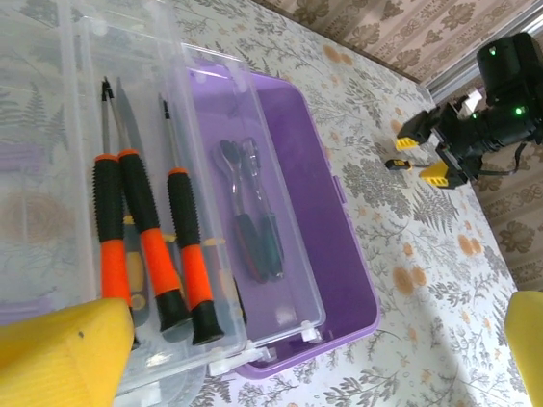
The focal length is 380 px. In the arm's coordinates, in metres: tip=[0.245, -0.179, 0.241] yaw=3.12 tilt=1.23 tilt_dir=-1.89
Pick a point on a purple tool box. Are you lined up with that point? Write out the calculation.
Purple tool box: at (330, 271)
Going straight down, the gripper lands at: (157, 380)
Offset right in the image ≈ 0.168 m
Offset up in the image ≈ 0.124 m
Image right, in the arm's axes = (cos(yaw), sin(yaw)) = (cos(3.12), sin(3.12)) = (-1.000, 0.022)
Image up, in the arm's axes = (-sin(yaw), cos(yaw)) = (-0.022, -1.000)
Move = offset right · image right + offset up · image up = 0.168 · (-1.000, 0.022) + 0.124 · (-0.022, -1.000) = (-0.171, -0.120) m
New position = tip + move = (0.245, -0.179) + (-0.171, -0.120) = (0.074, -0.299) m
Distance to move = √((-0.171)² + (-0.120)²) = 0.209 m
Lined up (within 0.02 m)? 0.209 ≥ 0.02, so no
